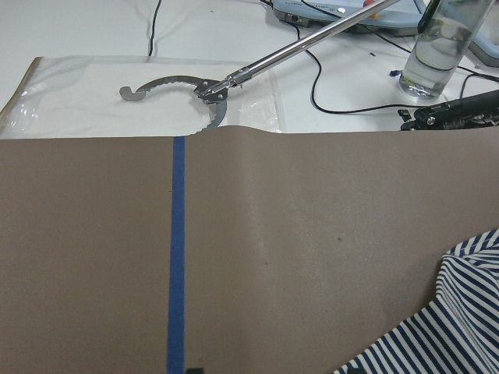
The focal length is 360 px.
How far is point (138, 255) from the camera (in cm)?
25.7
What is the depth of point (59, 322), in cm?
22.5
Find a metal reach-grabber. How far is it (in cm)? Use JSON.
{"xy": [212, 91], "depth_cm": 51.1}
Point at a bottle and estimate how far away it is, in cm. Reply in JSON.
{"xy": [449, 30], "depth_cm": 49.8}
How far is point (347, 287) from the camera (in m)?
0.253
